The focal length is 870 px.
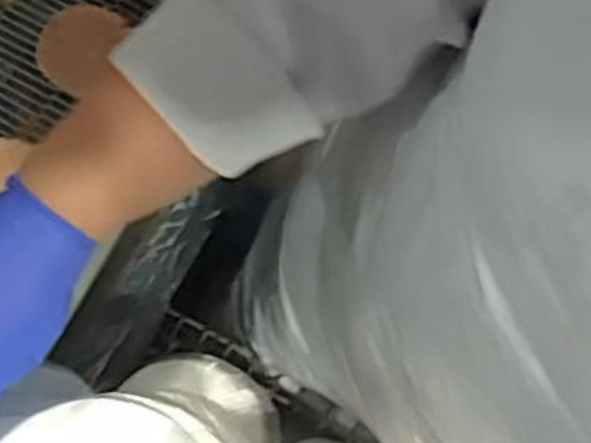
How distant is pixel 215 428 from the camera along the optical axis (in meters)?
0.411

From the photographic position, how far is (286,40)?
1.214 ft

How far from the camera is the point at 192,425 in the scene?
15.81 inches

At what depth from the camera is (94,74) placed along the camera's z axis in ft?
1.859

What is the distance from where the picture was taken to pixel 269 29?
14.46 inches

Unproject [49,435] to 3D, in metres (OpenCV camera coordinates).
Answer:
(-0.112, 0.098, 0.384)

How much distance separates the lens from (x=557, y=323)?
25.5cm

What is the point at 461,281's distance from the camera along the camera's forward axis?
31.4 cm

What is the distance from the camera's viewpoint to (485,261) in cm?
28.5

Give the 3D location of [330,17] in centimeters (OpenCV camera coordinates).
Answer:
(1.2, -8.4, 37.0)

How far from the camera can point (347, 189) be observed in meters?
0.526

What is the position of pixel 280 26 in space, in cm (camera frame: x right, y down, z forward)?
(-0.8, -8.1, 36.8)
